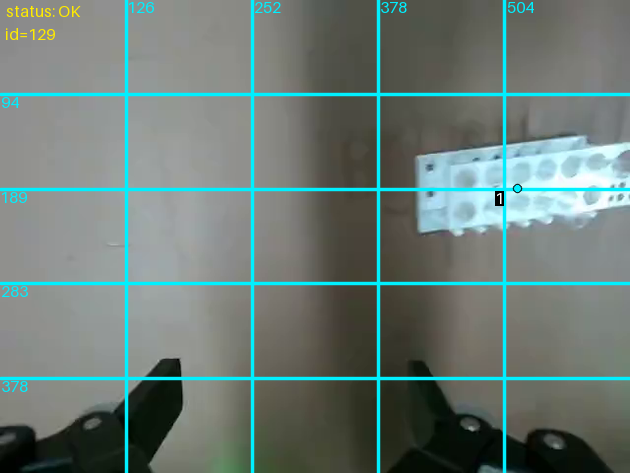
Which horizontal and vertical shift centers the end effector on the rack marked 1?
0.214 meters right and 0.075 meters up
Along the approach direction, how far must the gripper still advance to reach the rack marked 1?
0.257 meters
